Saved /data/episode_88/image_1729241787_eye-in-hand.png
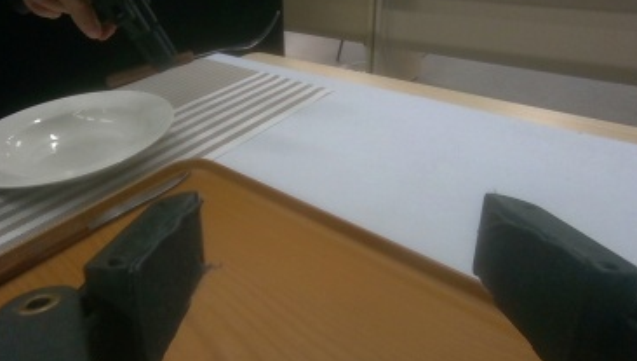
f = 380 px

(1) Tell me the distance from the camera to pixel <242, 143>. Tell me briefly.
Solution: Somewhere near 16.9 in.
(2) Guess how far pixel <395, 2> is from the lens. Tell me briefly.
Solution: 58.3 in.
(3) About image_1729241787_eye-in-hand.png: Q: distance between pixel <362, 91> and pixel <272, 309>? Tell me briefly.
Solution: approx 15.0 in
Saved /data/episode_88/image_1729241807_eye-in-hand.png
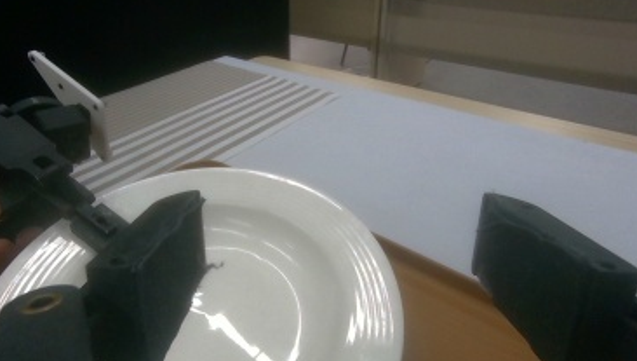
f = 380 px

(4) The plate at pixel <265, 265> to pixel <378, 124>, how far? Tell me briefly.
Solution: 10.9 in or so.
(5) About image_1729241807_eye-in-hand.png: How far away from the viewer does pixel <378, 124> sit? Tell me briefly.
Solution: Roughly 18.9 in from the viewpoint.
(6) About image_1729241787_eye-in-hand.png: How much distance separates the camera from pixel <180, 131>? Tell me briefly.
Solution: About 18.0 in from the camera.
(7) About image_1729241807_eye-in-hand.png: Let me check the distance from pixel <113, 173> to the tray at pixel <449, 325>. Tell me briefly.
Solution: Just about 13.7 in.
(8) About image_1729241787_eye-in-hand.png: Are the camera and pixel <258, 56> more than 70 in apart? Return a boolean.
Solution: False
